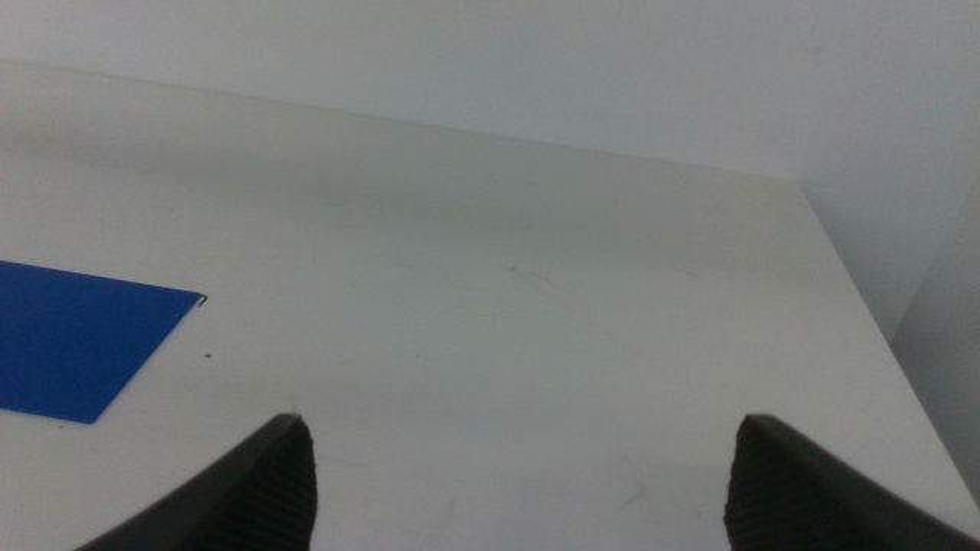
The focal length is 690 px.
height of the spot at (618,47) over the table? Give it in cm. about 9.4 cm
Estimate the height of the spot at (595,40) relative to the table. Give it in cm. about 9.7 cm
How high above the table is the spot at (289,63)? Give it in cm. about 4.3 cm
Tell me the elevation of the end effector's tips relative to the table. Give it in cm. about 13.8 cm
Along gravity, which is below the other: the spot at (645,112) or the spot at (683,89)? the spot at (645,112)
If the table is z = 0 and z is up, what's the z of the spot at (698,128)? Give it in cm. about 3.7 cm
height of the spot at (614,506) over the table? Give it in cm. about 0.0 cm
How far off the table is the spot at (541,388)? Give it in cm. about 0.0 cm
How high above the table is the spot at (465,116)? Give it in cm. about 1.8 cm
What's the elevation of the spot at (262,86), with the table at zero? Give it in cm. about 1.9 cm
